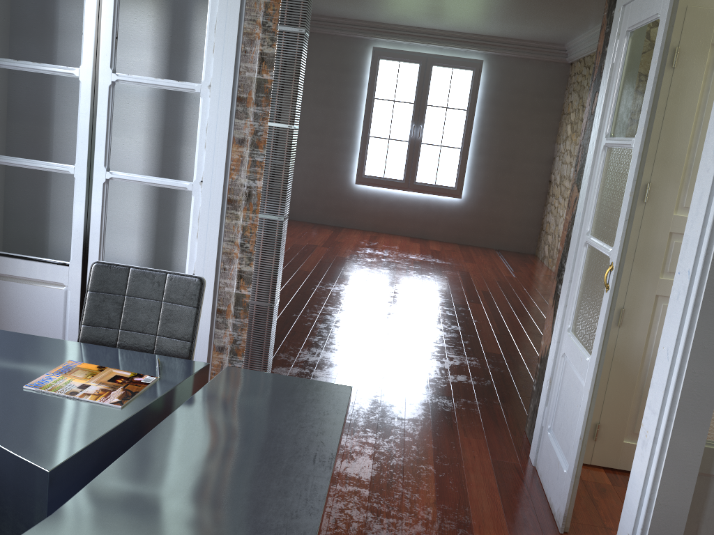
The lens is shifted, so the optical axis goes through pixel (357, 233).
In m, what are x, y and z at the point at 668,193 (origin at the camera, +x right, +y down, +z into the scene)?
(1.44, -0.18, 2.86)

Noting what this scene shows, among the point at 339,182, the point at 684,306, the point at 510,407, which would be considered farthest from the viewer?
the point at 339,182

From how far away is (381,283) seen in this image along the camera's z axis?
6.27m

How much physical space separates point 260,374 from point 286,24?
4.68 ft

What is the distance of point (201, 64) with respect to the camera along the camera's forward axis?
9.87 feet

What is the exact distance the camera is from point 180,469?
1.48 m

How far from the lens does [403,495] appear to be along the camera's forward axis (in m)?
2.65

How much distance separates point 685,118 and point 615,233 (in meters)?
0.80

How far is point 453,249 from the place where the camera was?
8.76 m

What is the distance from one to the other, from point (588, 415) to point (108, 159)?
231cm

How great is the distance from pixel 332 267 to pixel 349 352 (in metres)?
2.47

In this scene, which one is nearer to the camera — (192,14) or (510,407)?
(192,14)

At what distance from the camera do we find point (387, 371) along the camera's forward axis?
399 centimetres

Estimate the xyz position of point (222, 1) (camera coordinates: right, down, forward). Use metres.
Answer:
(-0.56, -0.98, 2.60)

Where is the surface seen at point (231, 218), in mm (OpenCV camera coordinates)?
(-556, -65, 2744)

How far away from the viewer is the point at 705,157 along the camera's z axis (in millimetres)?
1716

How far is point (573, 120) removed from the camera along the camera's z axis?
26.8 feet

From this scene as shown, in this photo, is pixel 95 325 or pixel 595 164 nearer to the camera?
pixel 95 325

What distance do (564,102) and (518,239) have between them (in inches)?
81.9

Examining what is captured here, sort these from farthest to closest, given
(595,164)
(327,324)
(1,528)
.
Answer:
1. (327,324)
2. (595,164)
3. (1,528)

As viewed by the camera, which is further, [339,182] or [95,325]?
[339,182]

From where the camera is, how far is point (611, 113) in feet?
8.73

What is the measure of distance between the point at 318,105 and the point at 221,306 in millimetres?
6700
